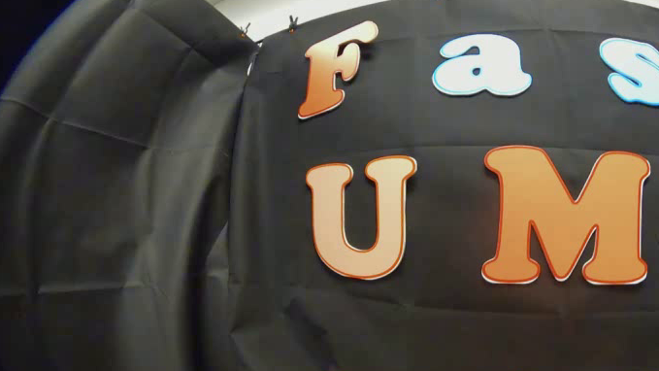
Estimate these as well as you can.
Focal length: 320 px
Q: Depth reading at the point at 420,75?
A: 71.2 centimeters.
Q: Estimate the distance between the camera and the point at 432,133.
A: 66.5 centimeters.
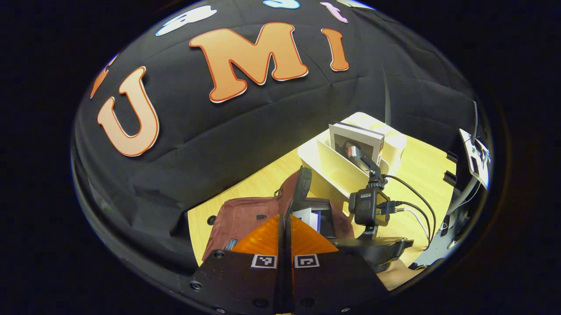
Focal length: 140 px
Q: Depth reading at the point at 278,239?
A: 9.3 centimeters.
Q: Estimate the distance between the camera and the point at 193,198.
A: 53.7 centimeters.
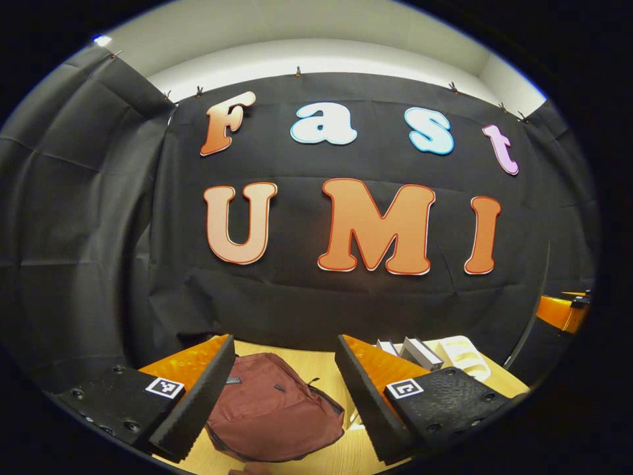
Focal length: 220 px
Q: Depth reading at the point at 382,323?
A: 67.7 centimeters.
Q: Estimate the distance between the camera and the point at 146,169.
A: 59.2 centimeters.
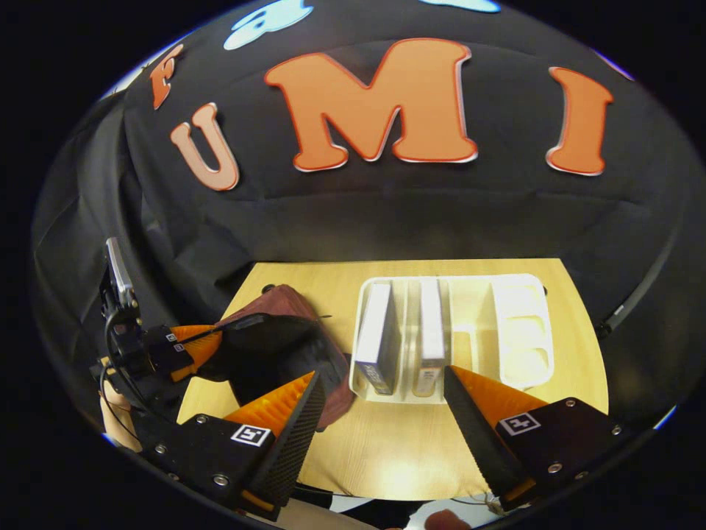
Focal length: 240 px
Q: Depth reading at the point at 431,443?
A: 32.4 centimeters.
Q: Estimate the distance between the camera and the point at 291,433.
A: 7.6 centimeters.
